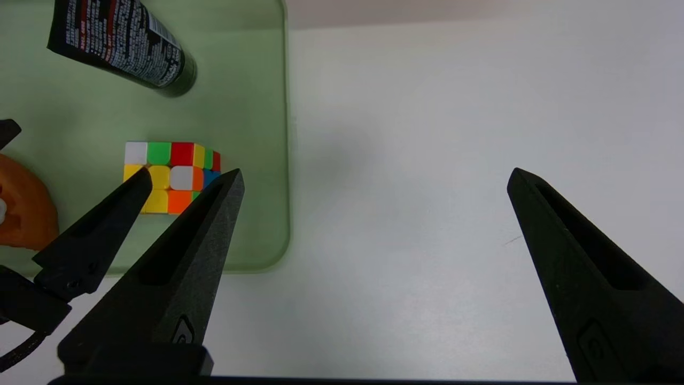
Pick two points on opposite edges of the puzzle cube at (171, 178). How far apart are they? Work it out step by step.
True span ≈ 5.5 cm
Edge pixels: (171, 213), (172, 142)
Span in pixels = √((172 − 171)² + (213 − 142)²) = 71 px
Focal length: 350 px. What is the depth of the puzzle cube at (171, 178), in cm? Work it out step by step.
Distance from the camera = focal length × true span ÷ span in pixels = 350 × 5.5 ÷ 71 = 27.1 cm
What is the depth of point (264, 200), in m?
0.318
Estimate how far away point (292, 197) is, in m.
0.317
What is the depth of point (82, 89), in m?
0.328
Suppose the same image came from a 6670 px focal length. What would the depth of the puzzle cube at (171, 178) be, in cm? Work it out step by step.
Distance from the camera = focal length × true span ÷ span in pixels = 6670 × 5.5 ÷ 71 = 516.7 cm
